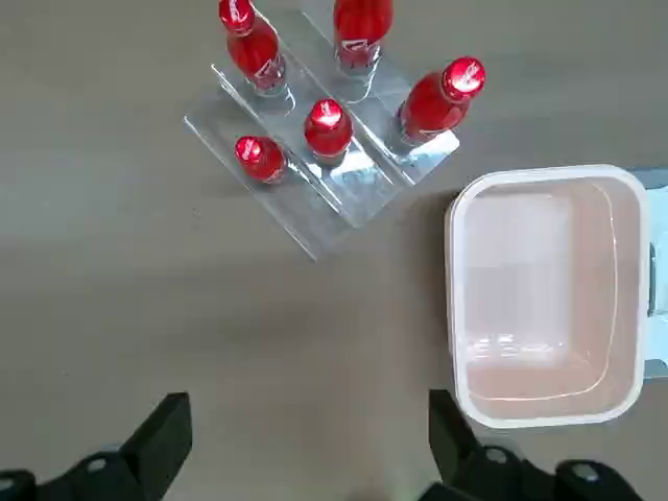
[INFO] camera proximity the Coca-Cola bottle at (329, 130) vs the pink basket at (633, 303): the Coca-Cola bottle
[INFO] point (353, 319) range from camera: 65.5 cm
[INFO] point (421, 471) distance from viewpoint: 69.0 cm
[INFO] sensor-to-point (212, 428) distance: 68.6 cm
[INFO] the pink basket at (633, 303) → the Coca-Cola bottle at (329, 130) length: 45.9 cm
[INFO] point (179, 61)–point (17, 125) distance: 27.2 cm
